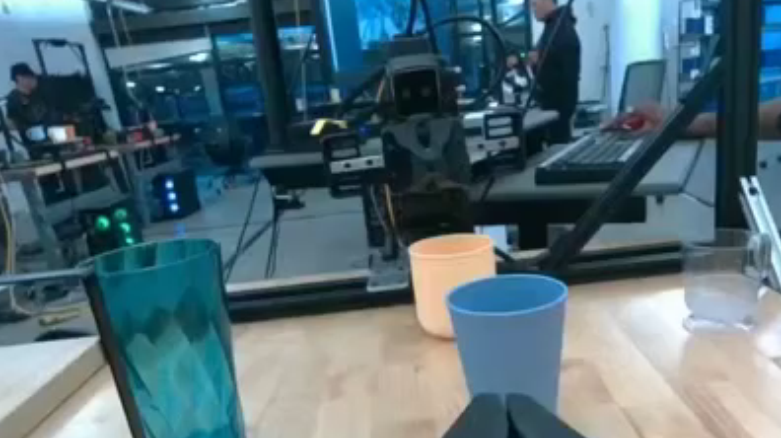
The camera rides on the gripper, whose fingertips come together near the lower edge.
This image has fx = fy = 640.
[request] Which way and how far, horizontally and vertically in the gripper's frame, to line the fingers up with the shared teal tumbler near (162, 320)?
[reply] 19 cm left / 8 cm down
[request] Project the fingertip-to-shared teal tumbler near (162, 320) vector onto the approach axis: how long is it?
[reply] 28 cm
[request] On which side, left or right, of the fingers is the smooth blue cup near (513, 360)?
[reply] right
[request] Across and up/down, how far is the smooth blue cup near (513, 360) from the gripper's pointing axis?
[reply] 3 cm right / 11 cm down
